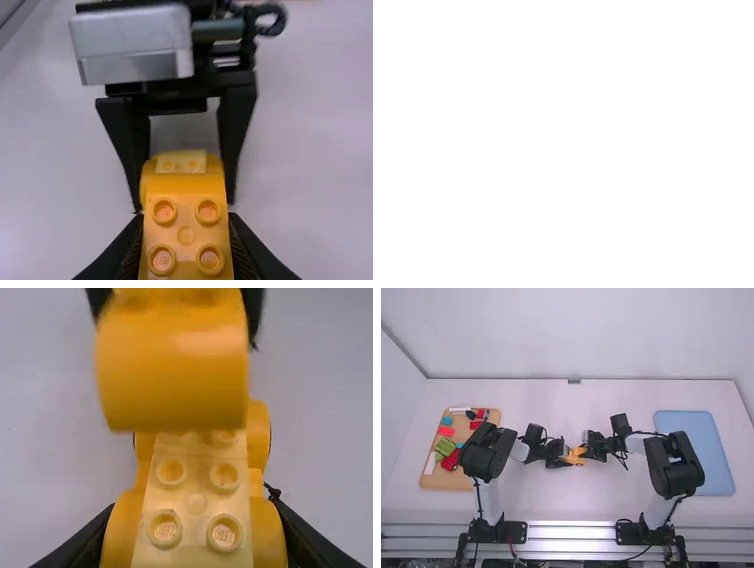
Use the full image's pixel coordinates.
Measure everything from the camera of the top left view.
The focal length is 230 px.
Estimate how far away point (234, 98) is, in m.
0.131
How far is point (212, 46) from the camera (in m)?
0.137
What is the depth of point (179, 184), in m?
0.096
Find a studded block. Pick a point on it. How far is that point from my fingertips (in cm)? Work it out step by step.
Where the fingertips would meet: at (188, 226), depth ≈ 9.5 cm
Studded block: at (185, 221), depth ≈ 8.5 cm
Ahead = object depth − fingertip depth = 8.5 − 9.5 = -1.0 cm
Right of the fingertips ≈ -0.1 cm
Down from the fingertips ≈ -0.6 cm
Straight-line distance = √(ahead² + right² + down²) = √((-1.0)² + (-0.1)² + (-0.6)²) = 1.2 cm
